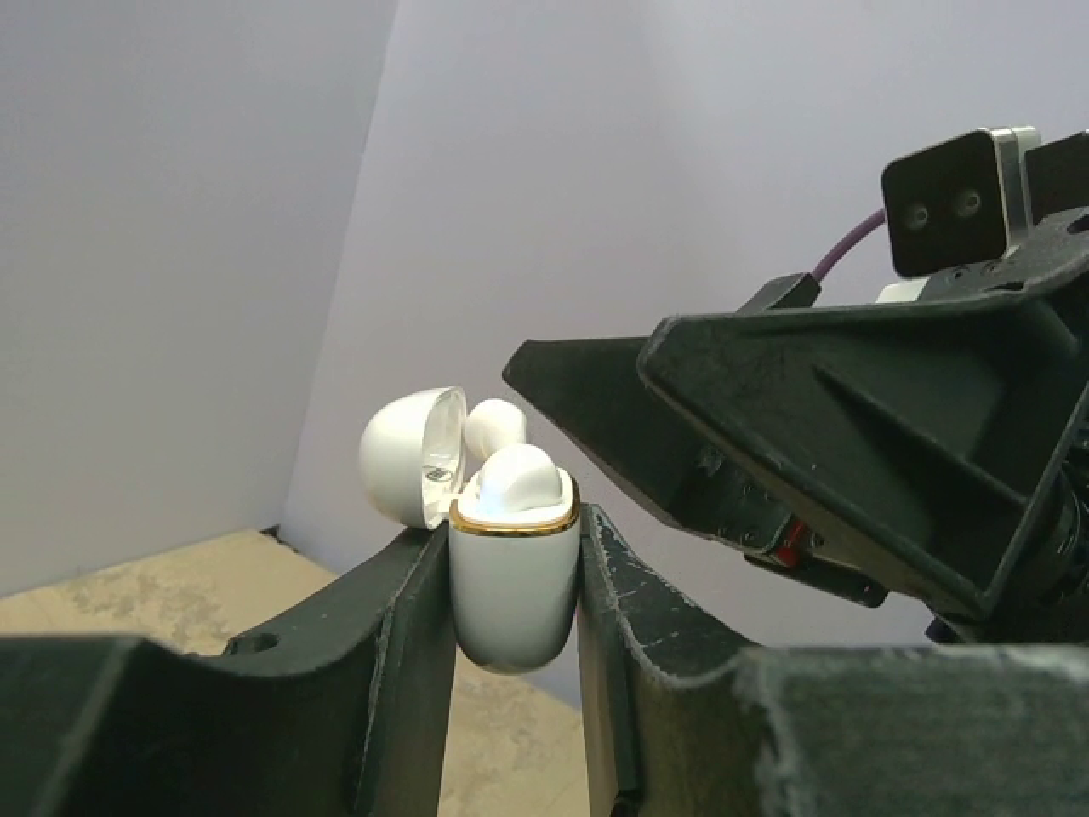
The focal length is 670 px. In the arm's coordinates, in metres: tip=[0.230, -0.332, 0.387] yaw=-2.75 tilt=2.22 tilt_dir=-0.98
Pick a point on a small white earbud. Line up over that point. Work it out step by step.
Small white earbud: at (497, 424)
Spot straight below the gripper: (518, 523)
Gap right in the picture ≈ -0.011 m
Gap up in the picture ≈ 0.000 m
Picture right, in the arm's axes = (cos(yaw), sin(yaw)) = (cos(-2.75), sin(-2.75)) = (-0.924, -0.382)
Picture up, in the arm's axes = (-sin(yaw), cos(yaw)) = (0.382, -0.924)
Move = gap right * picture right + gap up * picture up = -0.011 * (-0.924, -0.382) + 0.000 * (0.382, -0.924) = (0.010, 0.004) m
Target = tip + move = (0.230, -0.332) + (0.010, 0.004) = (0.240, -0.328) m
Length of the move = sqrt(0.010^2 + 0.004^2) = 0.011 m
Already lined up (within 0.02 m)? 0.011 < 0.02, so yes
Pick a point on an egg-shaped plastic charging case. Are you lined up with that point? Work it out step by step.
Egg-shaped plastic charging case: at (513, 540)
Spot straight below the gripper: (518, 523)
Gap right in the picture ≈ -0.003 m
Gap up in the picture ≈ -0.042 m
Picture right, in the arm's axes = (cos(yaw), sin(yaw)) = (cos(-2.75), sin(-2.75)) = (-0.924, -0.382)
Picture up, in the arm's axes = (-sin(yaw), cos(yaw)) = (0.382, -0.924)
Move = gap right * picture right + gap up * picture up = -0.003 * (-0.924, -0.382) + (-0.042) * (0.382, -0.924) = (-0.013, 0.040) m
Target = tip + move = (0.230, -0.332) + (-0.013, 0.040) = (0.217, -0.292) m
Length of the move = sqrt((-0.013)^2 + 0.040^2) = 0.042 m
Lined up (within 0.02 m)? 0.042 >= 0.02, so no
